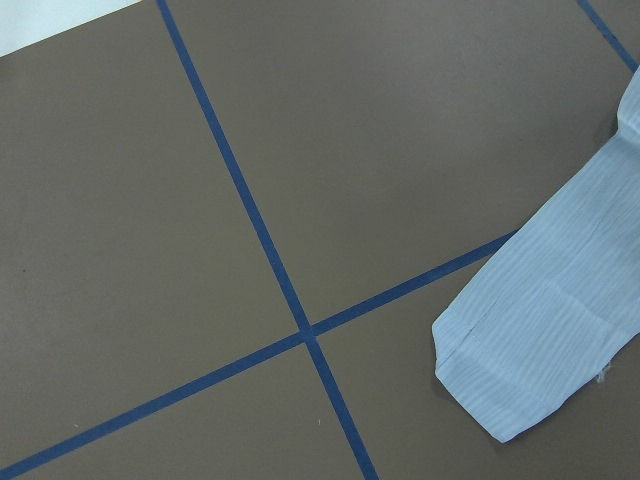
(1) please estimate depth for the point at (192, 50)
Solution: Roughly 18.9 inches
(2) What depth would a depth sensor at the camera report for the point at (136, 274)?
Solution: Roughly 16.3 inches
(3) What is the distance between the camera and the point at (296, 247)?
Solution: Roughly 16.3 inches
(4) I'd like the distance from the camera to the point at (431, 412).
Solution: Roughly 14.7 inches
(5) Please report the distance between the lens and the point at (479, 89).
Solution: Roughly 17.9 inches
(6) Depth-wise, the point at (107, 101) or the point at (367, 332): which comes first?
Solution: The point at (367, 332)
(7) how far the point at (431, 412) from the point at (367, 332)
Solution: Roughly 3.2 inches
